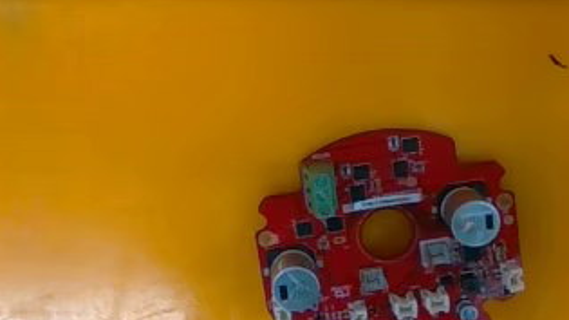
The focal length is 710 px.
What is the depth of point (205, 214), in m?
0.25
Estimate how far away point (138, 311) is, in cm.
26.7
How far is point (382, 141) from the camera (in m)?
0.24
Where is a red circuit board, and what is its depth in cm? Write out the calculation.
Position in the image: (416, 174)
Opposite edges: (262, 269), (516, 234)
Size in pixels = √((516 − 262)² + (269 − 234)²) = 256 px
Actual size ≈ 9.1 cm
Distance from the camera = focal length × actual size / size in pixels = 710 × 9.1 / 256 = 25.2 cm
